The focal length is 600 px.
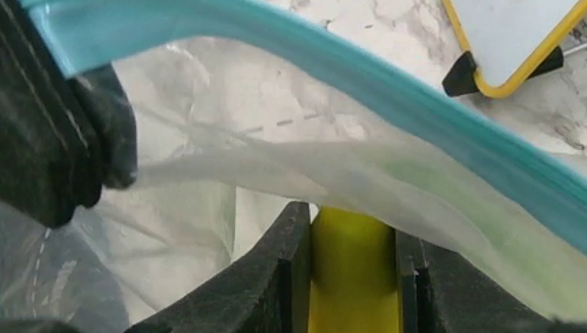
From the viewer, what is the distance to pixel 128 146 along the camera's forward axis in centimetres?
7.7

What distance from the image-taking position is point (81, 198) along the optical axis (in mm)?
76

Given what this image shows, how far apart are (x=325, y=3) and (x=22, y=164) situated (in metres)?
0.417

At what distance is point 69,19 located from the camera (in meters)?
0.073

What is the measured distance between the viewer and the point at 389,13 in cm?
43.2

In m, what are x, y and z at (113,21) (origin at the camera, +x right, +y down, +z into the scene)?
(-0.021, -0.017, 0.074)

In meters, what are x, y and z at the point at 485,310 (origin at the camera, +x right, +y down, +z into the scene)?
(0.026, 0.020, 0.079)

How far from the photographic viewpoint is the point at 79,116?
0.241 ft

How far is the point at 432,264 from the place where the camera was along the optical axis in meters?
0.100

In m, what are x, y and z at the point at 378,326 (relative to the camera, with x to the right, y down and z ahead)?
(0.020, 0.037, 0.139)

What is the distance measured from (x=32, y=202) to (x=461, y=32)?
0.328 m

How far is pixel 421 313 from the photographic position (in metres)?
0.097

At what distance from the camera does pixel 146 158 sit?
3.48 inches

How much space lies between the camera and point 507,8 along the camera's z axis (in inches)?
12.64
